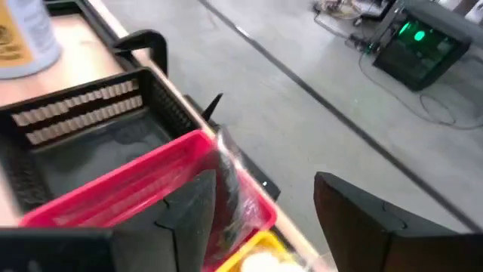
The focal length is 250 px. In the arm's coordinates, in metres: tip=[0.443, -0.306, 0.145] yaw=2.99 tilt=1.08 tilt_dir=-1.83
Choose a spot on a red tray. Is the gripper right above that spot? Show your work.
Red tray: pixel (143, 188)
Spot straight below the gripper: (229, 243)
Gap right in the image ~ -0.077 m
Gap up in the image ~ 0.057 m
Image right, in the arm's axes = (cos(yaw), sin(yaw)) = (cos(2.99), sin(2.99)) = (-0.989, 0.151)
Image up, in the arm's axes = (-sin(yaw), cos(yaw)) = (-0.151, -0.989)
Move = gap right * image right + gap up * image up = -0.077 * (-0.989, 0.151) + 0.057 * (-0.151, -0.989) = (0.068, -0.068) m
Target = tip + move = (0.443, -0.306) + (0.068, -0.068) = (0.511, -0.374) m
Distance to move = sqrt(0.068**2 + (-0.068)**2) = 0.096 m
Lined up (within 0.02 m)? 0.096 >= 0.02, so no
